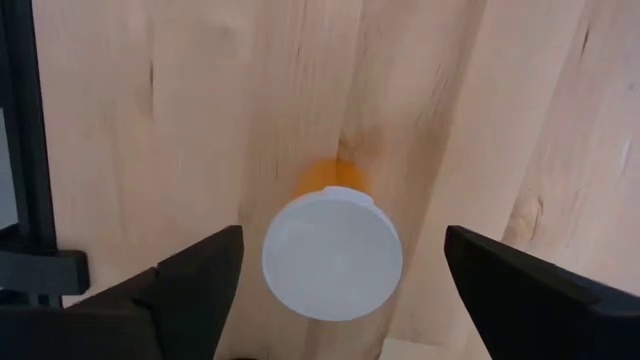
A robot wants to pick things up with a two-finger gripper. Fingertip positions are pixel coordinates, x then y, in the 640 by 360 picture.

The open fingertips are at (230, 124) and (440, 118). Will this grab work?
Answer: No

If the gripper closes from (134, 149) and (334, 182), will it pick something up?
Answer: No

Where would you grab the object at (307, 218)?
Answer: [[250, 220], [415, 226]]

